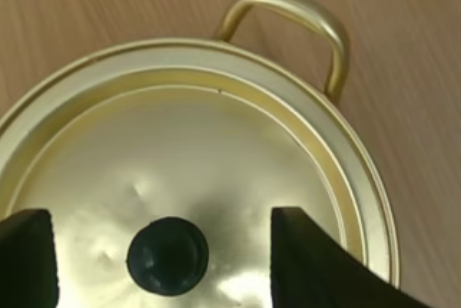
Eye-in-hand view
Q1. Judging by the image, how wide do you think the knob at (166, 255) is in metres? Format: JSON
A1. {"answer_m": 0.027}

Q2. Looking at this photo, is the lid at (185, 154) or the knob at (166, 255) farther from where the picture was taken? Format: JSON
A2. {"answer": "lid"}

